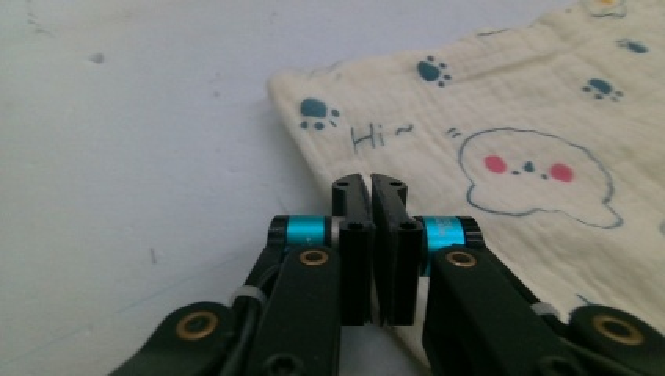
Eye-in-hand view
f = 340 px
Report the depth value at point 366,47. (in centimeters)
Its depth is about 16.6 centimeters.

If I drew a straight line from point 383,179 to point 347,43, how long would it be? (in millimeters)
They're about 102 millimeters apart.

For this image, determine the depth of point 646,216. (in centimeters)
Approximately 10.6 centimeters.

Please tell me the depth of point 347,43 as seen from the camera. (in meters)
Around 0.167 meters.

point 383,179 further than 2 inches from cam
Yes

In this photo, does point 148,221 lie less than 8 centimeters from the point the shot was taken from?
No

